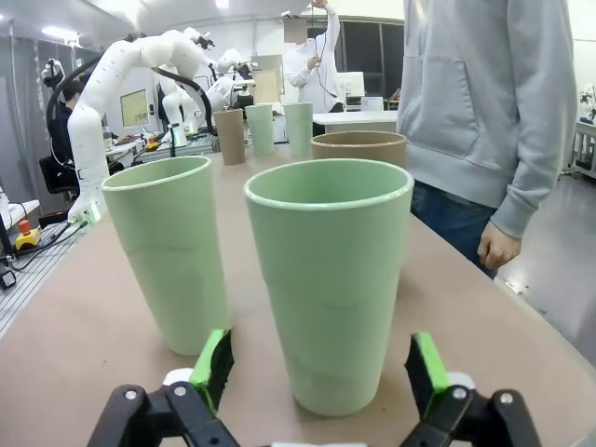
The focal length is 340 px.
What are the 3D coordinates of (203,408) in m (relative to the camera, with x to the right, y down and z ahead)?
(-0.026, 0.047, 0.080)

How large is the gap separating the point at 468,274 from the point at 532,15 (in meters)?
0.452

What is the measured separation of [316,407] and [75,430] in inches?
7.85

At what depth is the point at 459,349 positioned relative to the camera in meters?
0.260

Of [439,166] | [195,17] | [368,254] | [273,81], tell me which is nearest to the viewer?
[368,254]

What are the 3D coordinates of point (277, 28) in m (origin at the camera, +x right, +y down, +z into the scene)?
(-0.353, -3.624, 5.170)

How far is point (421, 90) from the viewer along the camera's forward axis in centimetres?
61.6

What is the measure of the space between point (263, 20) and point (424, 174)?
5730 millimetres

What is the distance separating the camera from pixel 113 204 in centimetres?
21.3

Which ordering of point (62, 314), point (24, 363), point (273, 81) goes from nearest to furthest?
point (24, 363), point (62, 314), point (273, 81)

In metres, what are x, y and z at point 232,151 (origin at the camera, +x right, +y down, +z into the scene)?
(-0.194, -0.244, 0.963)

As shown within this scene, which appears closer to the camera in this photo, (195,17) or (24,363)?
(24,363)

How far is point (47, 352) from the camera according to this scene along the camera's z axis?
280 mm

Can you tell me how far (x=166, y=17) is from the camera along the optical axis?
4304 mm

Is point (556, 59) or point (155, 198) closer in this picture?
point (155, 198)

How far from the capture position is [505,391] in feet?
0.255

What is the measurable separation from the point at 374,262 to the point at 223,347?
8.0 cm

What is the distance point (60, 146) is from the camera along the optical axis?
2.409 metres

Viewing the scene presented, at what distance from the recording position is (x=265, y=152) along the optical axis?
106.5 cm

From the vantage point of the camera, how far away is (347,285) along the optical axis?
15.9 cm

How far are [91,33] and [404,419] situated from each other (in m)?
5.948

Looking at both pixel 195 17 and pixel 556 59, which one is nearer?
pixel 556 59

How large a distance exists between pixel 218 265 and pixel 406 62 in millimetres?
634
